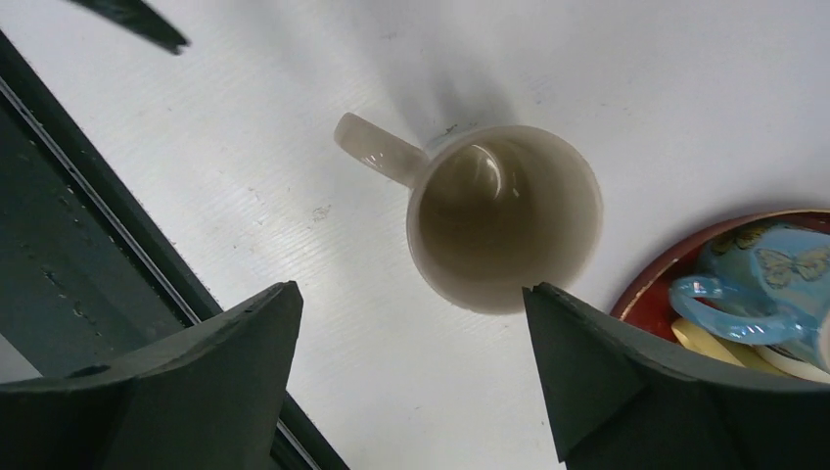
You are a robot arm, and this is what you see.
Q: Would the blue mug be on the right or left hand side of a person looking over the camera's shoulder?
A: right
Q: To carry the blue mug over to the handle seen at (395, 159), should the arm head toward the left side of the frame?
A: yes
